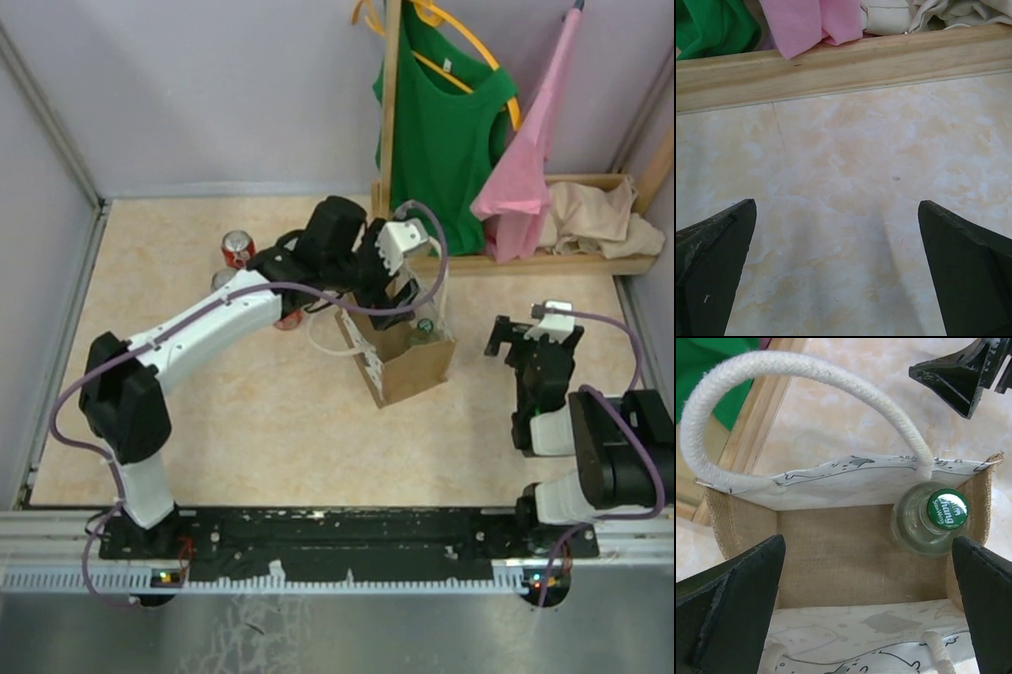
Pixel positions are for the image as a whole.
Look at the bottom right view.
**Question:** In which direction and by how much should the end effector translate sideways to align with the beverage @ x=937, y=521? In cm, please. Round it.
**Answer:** The left-right offset of the beverage @ x=937, y=521 with respect to the end effector is 4 cm to the right.

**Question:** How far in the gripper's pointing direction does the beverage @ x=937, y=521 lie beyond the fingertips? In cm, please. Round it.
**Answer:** For the fingertips to be even with the beverage @ x=937, y=521, the arm must advance 3 cm.

